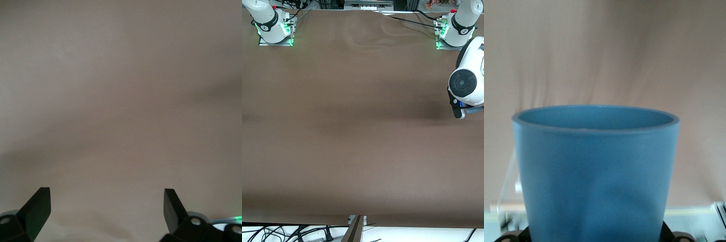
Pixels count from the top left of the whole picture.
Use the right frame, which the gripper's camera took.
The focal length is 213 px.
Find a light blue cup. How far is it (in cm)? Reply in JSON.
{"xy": [597, 181], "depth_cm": 8.1}
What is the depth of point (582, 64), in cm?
36.2
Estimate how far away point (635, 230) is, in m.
0.095
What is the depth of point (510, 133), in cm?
47.4
